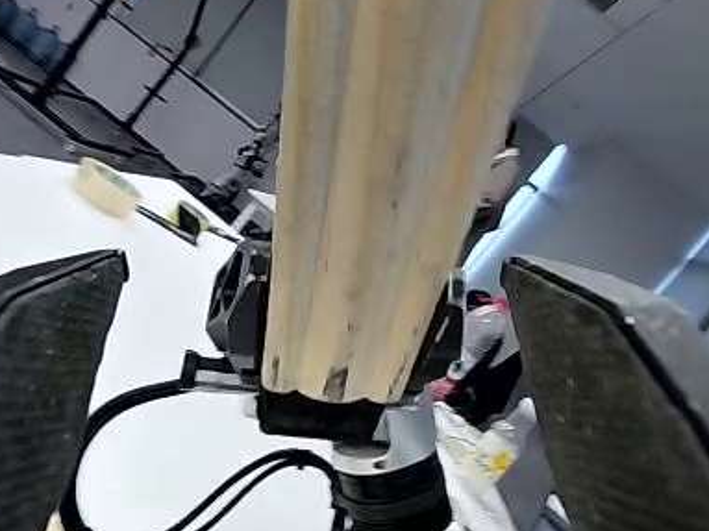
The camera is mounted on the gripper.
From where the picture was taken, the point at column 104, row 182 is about 35 in away.
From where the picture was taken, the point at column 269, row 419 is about 9 in away.
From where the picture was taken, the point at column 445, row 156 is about 5 in away.
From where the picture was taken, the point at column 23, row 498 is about 3 in away.
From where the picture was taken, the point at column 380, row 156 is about 4 in away.
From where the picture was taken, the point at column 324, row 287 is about 5 in away.
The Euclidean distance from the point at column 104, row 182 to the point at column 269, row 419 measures 31 in.
